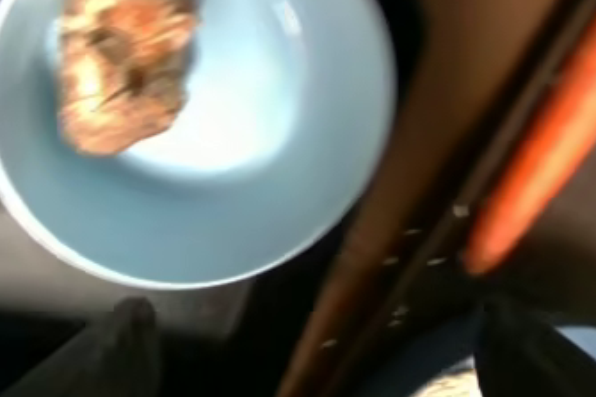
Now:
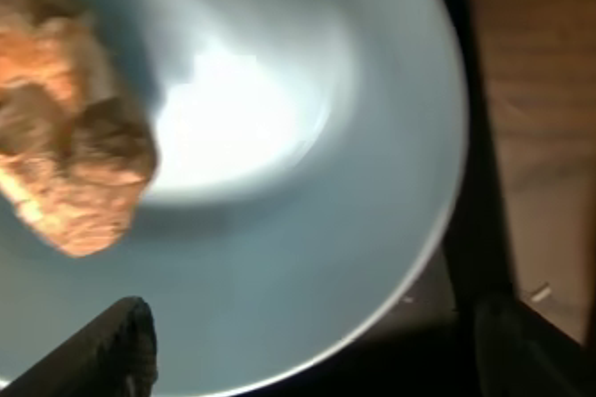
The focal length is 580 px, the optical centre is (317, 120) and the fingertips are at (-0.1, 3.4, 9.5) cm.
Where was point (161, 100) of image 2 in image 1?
[186, 94]
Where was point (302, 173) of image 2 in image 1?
[224, 185]
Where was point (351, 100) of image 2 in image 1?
[271, 157]
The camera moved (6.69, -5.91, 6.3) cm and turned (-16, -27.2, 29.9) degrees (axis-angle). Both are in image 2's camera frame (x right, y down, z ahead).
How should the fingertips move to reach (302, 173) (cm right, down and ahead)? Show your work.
In image 1: (224, 185)
Lens distortion: small
With the camera's turn undone = (224, 185) rotated by (16, 27.2, -29.9) degrees = (499, -9)
Disparity in x = 499 - 302 = 197 px
Pixels from centre = 499 - 317 = 182 px
Depth = (focal length * move right - pixels from centre * move ahead) / disparity = (580 * 6.69 - 182 * 6.3) / 197 = (3880.2 - 1146.6) / 197 = 2733.6 / 197 = 13.9 cm
Right of the camera = (x - centre x) * depth / focal length = (302 - 317) * 13.9 / 580 = -0.4 cm
Down from the camera = (y - centre y) * depth / focal length = (173 - 120) * 13.9 / 580 = 1.3 cm
Offset = (right, down, depth) - fingertips = (-0.4, 1.3, 13.9) - (-0.1, 3.4, 9.5) = (-0.3, -2.1, 4.4) cm
Between the fingers? no
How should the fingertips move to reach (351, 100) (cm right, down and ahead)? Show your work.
In image 1: (271, 157)
Lens distortion: small
With the camera's turn undone = (271, 157) rotated by (16, 27.2, -29.9) degrees = (532, -63)
Disparity in x = 532 - 351 = 181 px
Pixels from centre = 532 - 317 = 215 px
Depth = (focal length * move right - pixels from centre * move ahead) / disparity = (580 * 6.69 - 215 * 6.3) / 181 = (3880.2 - 1354.5) / 181 = 2525.7 / 181 = 14.0 cm
Right of the camera = (x - centre x) * depth / focal length = (351 - 317) * 14.0 / 580 = 0.8 cm
Down from the camera = (y - centre y) * depth / focal length = (100 - 120) * 14.0 / 580 = -0.5 cm
Offset = (right, down, depth) - fingertips = (0.8, -0.5, 14.0) - (-0.1, 3.4, 9.5) = (0.9, -3.9, 4.5) cm
Between the fingers? no
